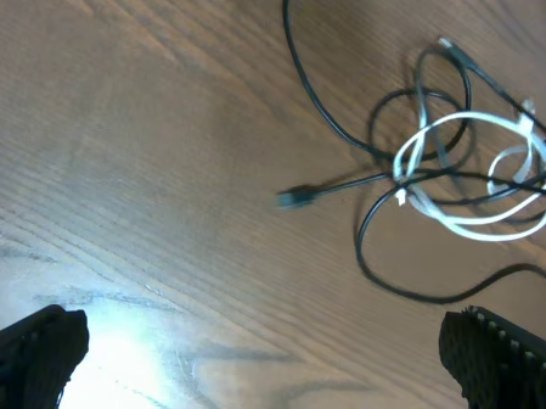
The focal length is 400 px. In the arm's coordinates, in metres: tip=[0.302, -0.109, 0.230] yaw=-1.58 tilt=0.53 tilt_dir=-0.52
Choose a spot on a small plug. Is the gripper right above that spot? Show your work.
Small plug: pixel (297, 196)
Spot straight below the gripper: (183, 231)
Offset right in the picture ≈ 0.098 m
Offset up in the picture ≈ 0.029 m
Picture right, in the arm's axes = (cos(yaw), sin(yaw)) = (cos(-1.58), sin(-1.58)) = (-0.009, -1.000)
Picture up, in the arm's axes = (-sin(yaw), cos(yaw)) = (1.000, -0.009)
Move = offset right × picture right + offset up × picture up = 0.098 × (-0.009, -1.000) + 0.029 × (1.000, -0.009) = (0.028, -0.098) m
New position = tip + move = (0.302, -0.109) + (0.028, -0.098) = (0.330, -0.207) m
Distance to move = √(0.028² + (-0.098)²) = 0.102 m
Lined up (within 0.02 m)? 0.102 ≥ 0.02, so no
